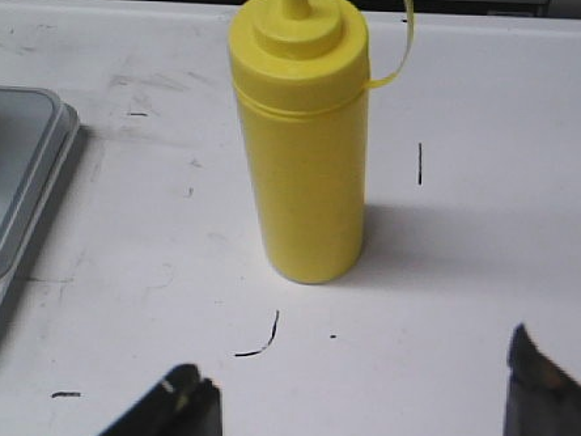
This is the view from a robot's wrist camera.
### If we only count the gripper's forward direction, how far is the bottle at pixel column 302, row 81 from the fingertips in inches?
6.6 inches

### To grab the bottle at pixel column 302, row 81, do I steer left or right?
Left

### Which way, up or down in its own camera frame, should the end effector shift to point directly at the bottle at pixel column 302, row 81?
Up

